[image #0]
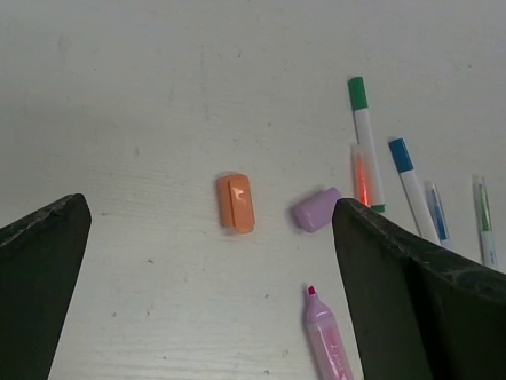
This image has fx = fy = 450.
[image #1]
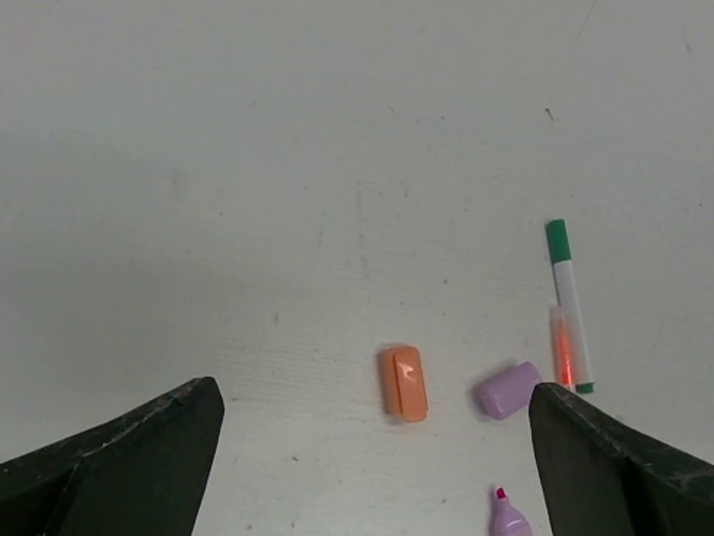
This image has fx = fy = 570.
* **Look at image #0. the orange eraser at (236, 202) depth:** 339 mm
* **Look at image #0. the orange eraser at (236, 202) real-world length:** 46 mm
